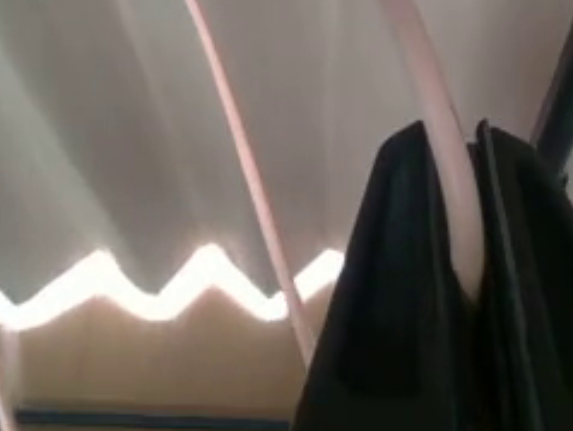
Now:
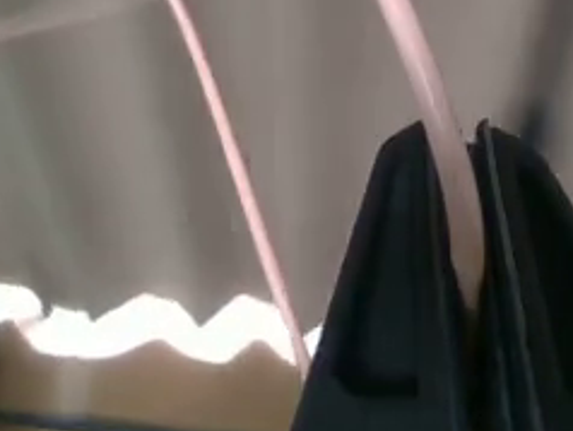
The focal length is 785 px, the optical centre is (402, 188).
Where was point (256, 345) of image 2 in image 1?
[212, 293]
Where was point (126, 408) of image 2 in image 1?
[67, 388]
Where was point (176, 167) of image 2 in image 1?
[79, 134]
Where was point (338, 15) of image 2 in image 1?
out of view
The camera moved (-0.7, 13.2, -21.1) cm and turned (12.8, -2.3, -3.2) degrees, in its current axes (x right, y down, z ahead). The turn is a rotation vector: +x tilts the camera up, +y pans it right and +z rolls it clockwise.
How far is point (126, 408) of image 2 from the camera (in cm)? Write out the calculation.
Same point in image 1: (67, 388)
Lens distortion: small
Corrected for the turn = (67, 388) rotated by (-12.8, 2.3, 3.2) degrees = (61, 564)
Parallax in y = 564 - 408 = 156 px
Pixels from centre = 564 - 188 = 376 px
Depth = (focal length * move down - pixels from centre * move ahead) / parallax = (785 * 13.2 - 376 * (-21.1)) / 156 = (10362 - (-7933.6)) / 156 = 18295.6 / 156 = 117.3 cm
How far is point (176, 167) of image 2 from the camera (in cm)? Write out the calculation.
Same point in image 1: (79, 134)
Lens distortion: small
Corrected for the turn = (79, 134) rotated by (-12.8, 2.3, 3.2) degrees = (112, 293)
Parallax in y = 293 - 167 = 126 px
Pixels from centre = 293 - 188 = 105 px
Depth = (focal length * move down - pixels from centre * move ahead) / parallax = (785 * 13.2 - 105 * (-21.1)) / 126 = (10362 - (-2215.5)) / 126 = 12577.5 / 126 = 99.8 cm
